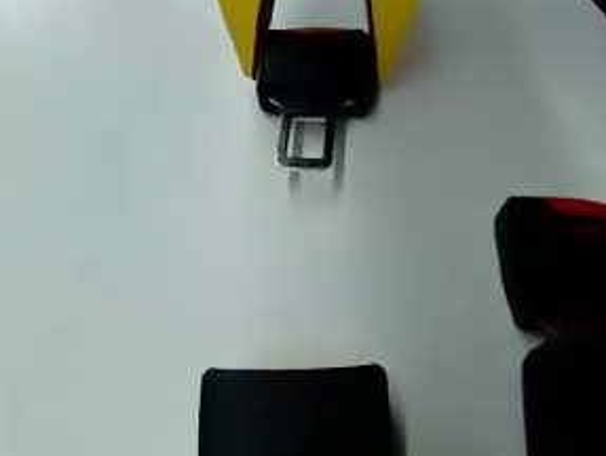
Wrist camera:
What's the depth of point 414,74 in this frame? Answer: ~218mm
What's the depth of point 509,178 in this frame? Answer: ~181mm
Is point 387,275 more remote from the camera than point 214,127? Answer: no
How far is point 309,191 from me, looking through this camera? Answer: ~180mm
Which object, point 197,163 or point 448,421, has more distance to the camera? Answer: point 197,163
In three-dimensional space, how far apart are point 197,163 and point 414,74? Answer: ~118mm
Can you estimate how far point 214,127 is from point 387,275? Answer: ~106mm
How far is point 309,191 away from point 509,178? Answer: ~87mm
